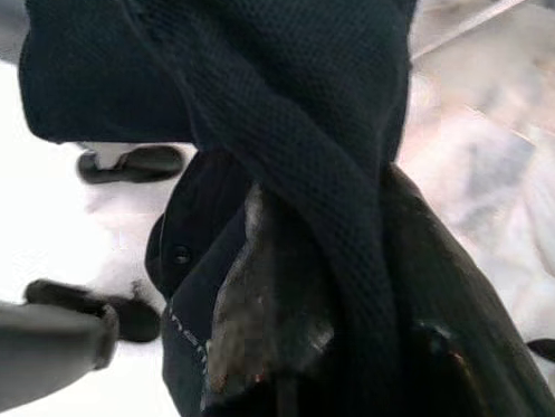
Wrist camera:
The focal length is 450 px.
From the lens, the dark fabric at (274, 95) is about six centimetres away.
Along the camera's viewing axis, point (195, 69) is six centimetres out.
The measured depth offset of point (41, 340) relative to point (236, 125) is twenty-seven centimetres.
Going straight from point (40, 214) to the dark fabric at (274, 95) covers eighty-four centimetres.
